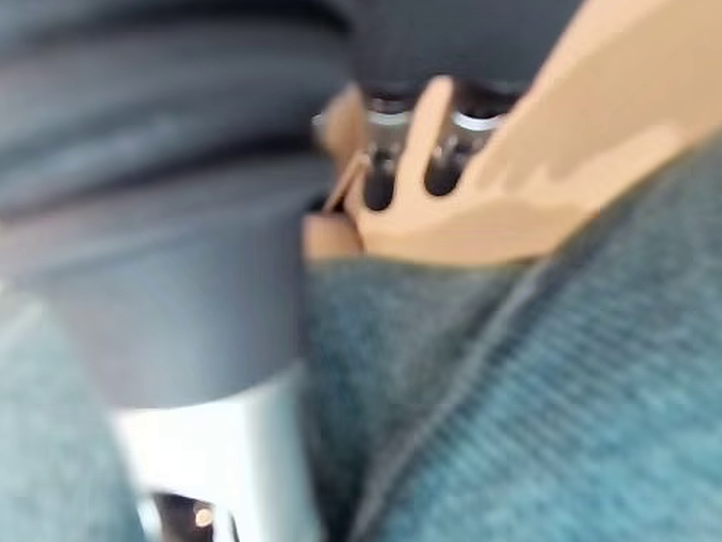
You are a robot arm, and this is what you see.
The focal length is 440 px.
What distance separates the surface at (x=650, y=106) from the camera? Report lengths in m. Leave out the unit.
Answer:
0.163
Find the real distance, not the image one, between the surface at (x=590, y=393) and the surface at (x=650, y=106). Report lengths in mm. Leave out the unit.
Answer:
137
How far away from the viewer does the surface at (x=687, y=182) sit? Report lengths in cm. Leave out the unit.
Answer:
8.2
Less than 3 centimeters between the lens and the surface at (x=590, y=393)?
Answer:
no
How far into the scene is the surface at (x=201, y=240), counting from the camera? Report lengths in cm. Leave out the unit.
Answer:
4.9
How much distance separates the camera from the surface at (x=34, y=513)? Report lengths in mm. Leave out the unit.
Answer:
64
